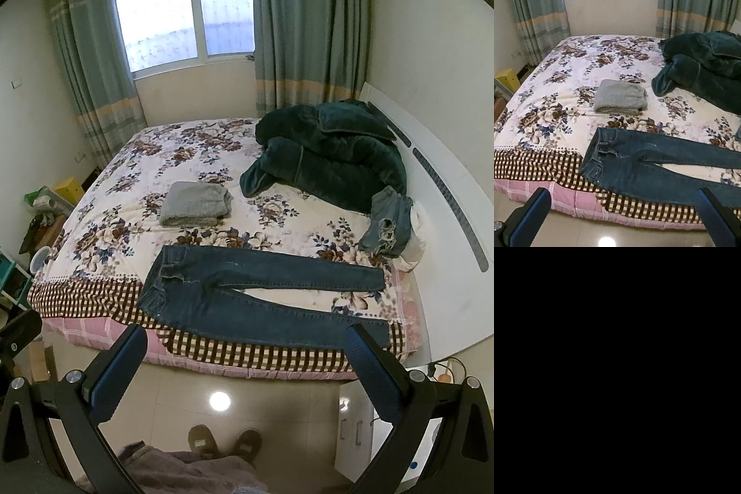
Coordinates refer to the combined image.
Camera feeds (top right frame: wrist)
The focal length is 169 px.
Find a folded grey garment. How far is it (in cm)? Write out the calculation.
Pixel: (620, 97)
Edge pixels: (594, 95), (647, 99)
Size in pixels = sqrt((647 - 594)**2 + (99 - 95)**2) = 53 px
Actual size ~ 30.8 cm
Depth = focal length * actual size / size in pixels = 169 * 30.8 / 53 = 98.2 cm
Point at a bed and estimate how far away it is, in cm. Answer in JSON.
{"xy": [552, 104], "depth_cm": 106.8}
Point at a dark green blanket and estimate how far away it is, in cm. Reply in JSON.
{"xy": [711, 72], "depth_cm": 99.4}
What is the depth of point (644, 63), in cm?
134.0
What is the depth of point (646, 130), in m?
0.93
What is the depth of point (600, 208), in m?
0.70
